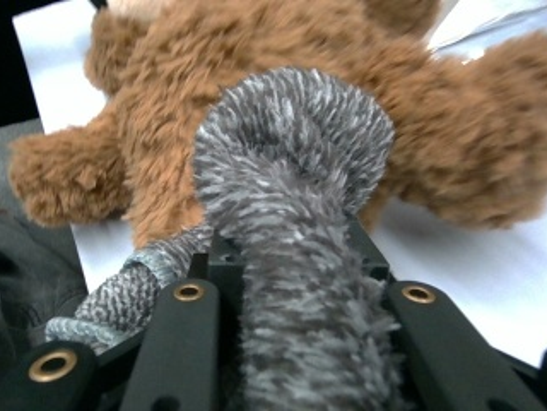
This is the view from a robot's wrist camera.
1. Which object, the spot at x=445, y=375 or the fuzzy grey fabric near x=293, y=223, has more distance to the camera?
The fuzzy grey fabric near x=293, y=223
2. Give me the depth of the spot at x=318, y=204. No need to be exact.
8 centimetres
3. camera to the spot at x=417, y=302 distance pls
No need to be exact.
7 centimetres
